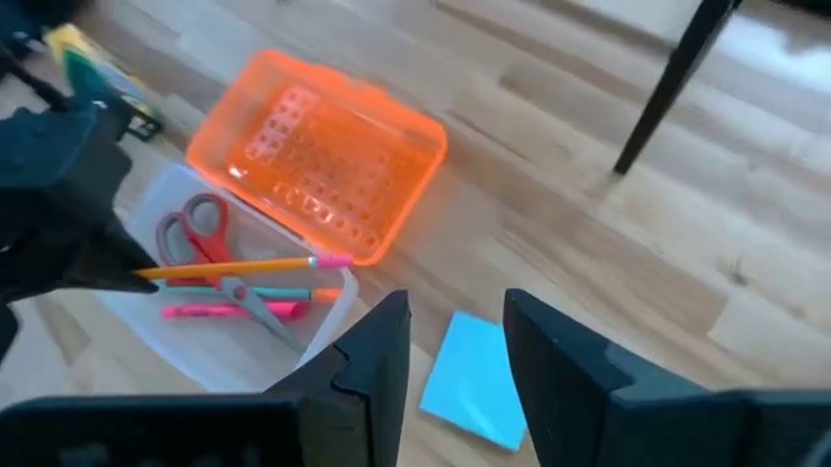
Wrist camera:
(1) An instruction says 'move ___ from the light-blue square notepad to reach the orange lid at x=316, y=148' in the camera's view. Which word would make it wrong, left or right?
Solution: right
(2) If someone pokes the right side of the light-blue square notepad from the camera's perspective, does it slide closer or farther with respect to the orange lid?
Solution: closer
